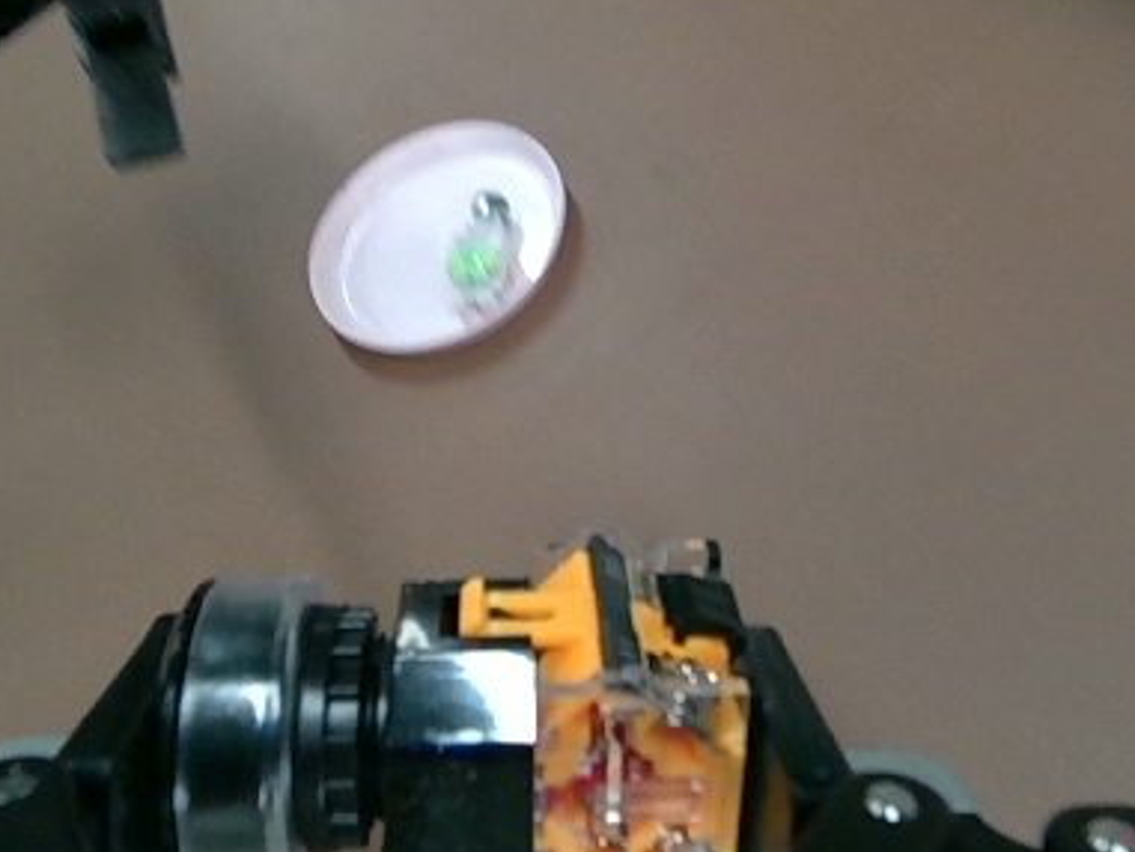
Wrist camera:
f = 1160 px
<question>Can you confirm whether the plate at (x=385, y=236) is narrower than 14 cm? (Y/N)</question>
<answer>N.</answer>
<question>Which horizontal direction must the plate at (x=385, y=236) itself travel to be centred in the picture?</question>
<answer>Right.</answer>
